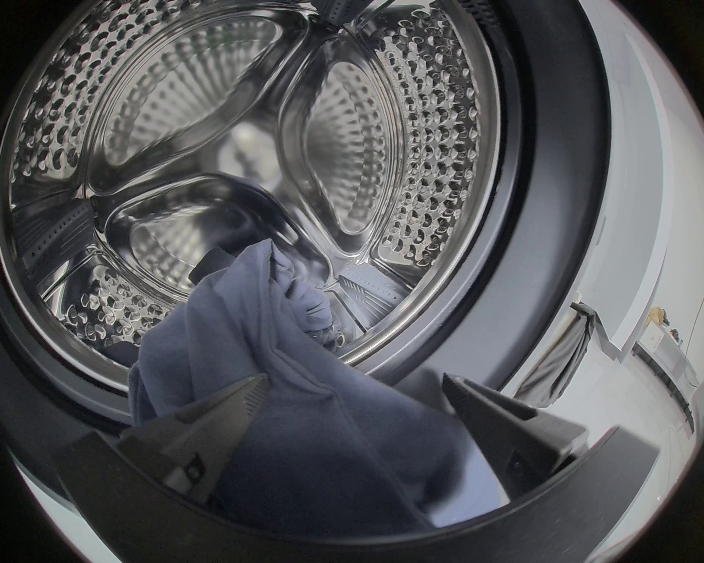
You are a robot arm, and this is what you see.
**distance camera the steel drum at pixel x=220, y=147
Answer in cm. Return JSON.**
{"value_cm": 17.1}

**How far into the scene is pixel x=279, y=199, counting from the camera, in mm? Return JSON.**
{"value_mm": 242}

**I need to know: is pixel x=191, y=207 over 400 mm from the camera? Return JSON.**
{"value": false}

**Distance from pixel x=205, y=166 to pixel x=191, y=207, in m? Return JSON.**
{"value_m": 0.057}

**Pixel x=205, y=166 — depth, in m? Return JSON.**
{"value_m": 0.175}

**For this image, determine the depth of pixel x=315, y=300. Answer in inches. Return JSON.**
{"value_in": 10.7}

